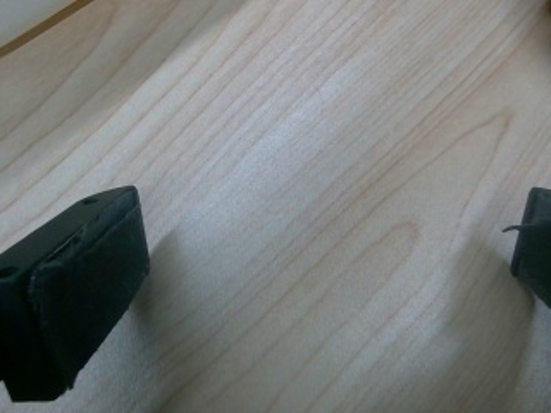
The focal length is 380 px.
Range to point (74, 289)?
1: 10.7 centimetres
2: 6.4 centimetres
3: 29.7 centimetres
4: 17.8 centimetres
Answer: 2
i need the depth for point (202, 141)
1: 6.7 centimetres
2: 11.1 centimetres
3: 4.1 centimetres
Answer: 2
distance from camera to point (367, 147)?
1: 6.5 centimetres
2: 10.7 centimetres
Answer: 2
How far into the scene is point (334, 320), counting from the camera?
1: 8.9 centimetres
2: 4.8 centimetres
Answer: 1
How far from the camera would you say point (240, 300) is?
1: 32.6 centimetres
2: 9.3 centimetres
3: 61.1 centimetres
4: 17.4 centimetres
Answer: 2
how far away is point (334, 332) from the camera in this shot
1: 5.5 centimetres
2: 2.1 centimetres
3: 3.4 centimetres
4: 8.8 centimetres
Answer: 4
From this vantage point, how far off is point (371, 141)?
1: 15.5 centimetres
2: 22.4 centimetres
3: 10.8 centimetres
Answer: 3
